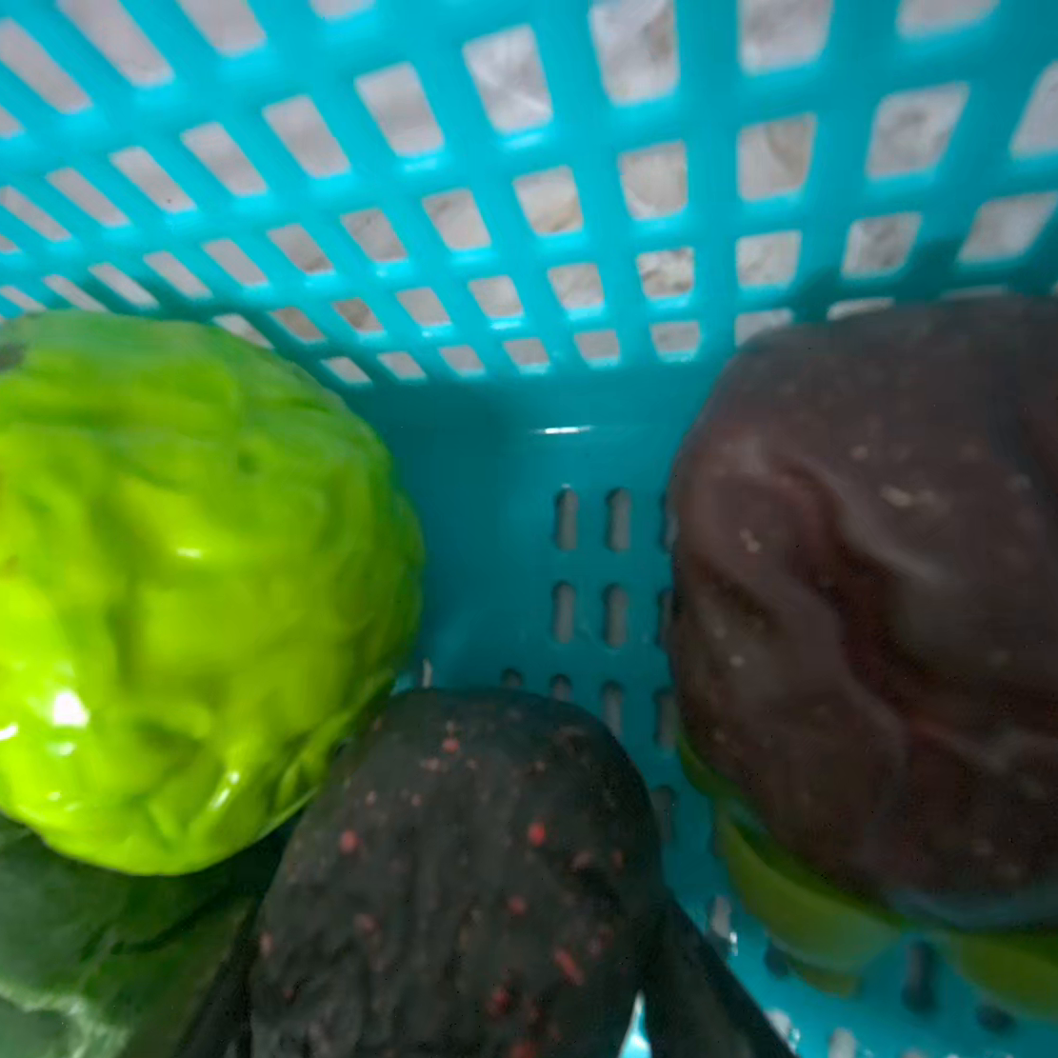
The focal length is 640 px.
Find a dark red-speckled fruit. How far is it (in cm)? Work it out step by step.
Pixel: (464, 902)
Edge pixels: (260, 916), (660, 916)
Apparent span = 660 - 260 = 400 px
True span ≈ 4.6 cm
Distance = focal length * true span / apparent span = 640 * 4.6 / 400 = 7.4 cm
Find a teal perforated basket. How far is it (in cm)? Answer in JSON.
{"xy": [591, 192], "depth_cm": 6.4}
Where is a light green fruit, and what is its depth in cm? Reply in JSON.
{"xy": [159, 541], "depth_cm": 7.0}
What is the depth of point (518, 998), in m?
0.06
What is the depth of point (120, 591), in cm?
6.8
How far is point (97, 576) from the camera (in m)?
0.07
